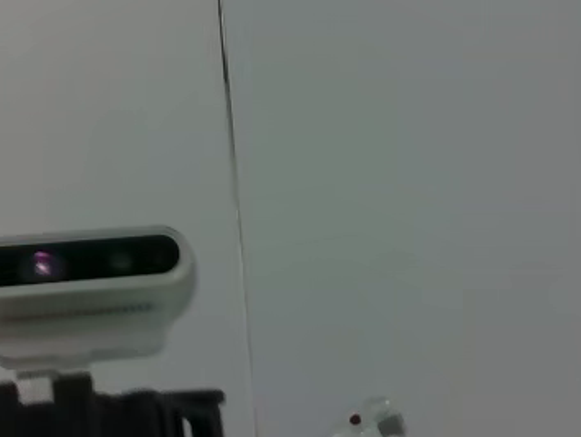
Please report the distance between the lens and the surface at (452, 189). 86.7 cm
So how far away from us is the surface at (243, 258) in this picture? 84.3 cm
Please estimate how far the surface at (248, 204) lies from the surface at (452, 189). 17.7 cm
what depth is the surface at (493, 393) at 84.0 cm
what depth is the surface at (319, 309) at 84.0 cm
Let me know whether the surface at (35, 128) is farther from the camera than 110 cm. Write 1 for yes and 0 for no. 0
